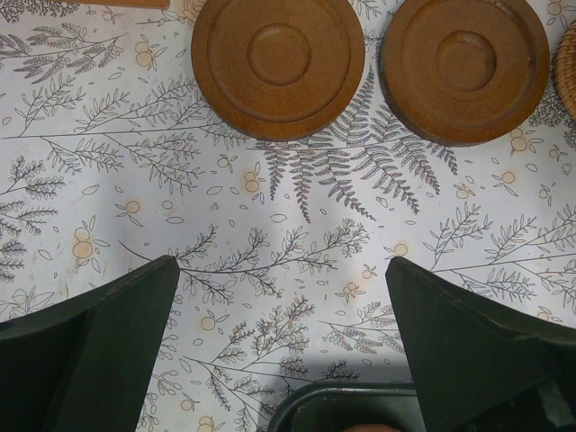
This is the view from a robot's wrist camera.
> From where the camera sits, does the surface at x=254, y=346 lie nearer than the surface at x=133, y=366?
no
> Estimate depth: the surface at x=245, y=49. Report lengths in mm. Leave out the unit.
220
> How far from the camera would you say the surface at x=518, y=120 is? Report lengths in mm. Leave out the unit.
222
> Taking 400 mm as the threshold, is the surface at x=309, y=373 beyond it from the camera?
no
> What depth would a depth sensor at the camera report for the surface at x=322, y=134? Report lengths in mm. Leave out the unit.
229
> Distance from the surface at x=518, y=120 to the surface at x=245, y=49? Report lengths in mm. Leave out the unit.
181
